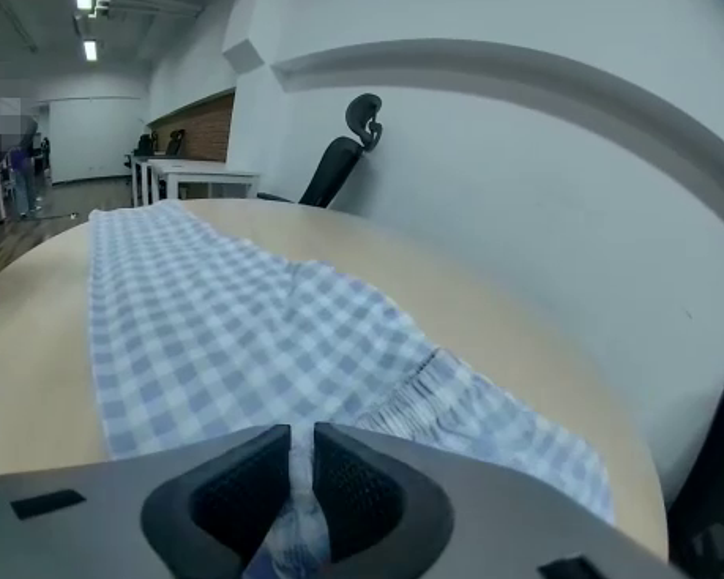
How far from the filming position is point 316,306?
19.3cm

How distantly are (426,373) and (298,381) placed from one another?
8.9cm

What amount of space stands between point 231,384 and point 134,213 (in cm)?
42.6

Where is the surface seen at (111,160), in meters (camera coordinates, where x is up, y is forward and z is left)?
(2.972, 3.003, 5.076)

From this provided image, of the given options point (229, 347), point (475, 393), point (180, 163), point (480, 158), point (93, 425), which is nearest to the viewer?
point (93, 425)

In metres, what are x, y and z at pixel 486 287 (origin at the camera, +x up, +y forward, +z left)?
(0.005, 0.498, -0.262)

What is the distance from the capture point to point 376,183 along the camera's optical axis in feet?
3.706

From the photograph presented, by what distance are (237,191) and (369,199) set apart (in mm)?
997

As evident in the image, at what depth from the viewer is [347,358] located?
152mm

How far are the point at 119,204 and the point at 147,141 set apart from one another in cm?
248.1

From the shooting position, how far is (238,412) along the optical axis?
0.113 meters

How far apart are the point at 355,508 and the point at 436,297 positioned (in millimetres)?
303

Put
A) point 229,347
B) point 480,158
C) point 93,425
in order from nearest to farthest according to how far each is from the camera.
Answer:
1. point 93,425
2. point 229,347
3. point 480,158

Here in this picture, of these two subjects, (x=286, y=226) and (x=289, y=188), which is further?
(x=289, y=188)

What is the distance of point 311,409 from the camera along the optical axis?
12.3 cm

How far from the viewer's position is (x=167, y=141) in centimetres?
288.8

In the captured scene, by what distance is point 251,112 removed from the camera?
1323 mm

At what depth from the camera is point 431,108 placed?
2.984 feet

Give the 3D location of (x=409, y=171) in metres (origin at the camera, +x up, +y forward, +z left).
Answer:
(0.518, 1.031, -0.223)

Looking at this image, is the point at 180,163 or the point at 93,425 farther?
the point at 180,163

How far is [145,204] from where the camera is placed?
1.648m

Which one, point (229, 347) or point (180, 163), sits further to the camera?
point (180, 163)

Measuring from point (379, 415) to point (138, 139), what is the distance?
21.736 feet
